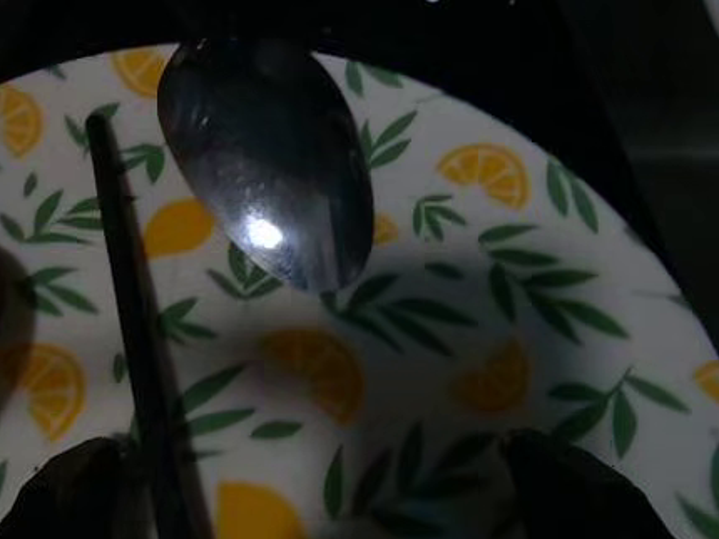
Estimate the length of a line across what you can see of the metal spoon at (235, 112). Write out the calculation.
Actual size ≈ 3.7 cm
Edge pixels: (173, 155), (315, 60)
Apparent size = √((315 − 173)² + (155 − 60)²) = 171 px
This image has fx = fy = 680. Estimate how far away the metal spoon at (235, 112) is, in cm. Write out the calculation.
Depth = focal length × actual size ÷ apparent size = 680 × 3.7 ÷ 171 = 14.7 cm
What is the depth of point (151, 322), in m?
0.13
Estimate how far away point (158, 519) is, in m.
0.10
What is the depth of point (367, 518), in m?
0.11
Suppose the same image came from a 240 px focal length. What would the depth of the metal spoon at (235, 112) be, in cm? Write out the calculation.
Depth = focal length × actual size ÷ apparent size = 240 × 3.7 ÷ 171 = 5.2 cm
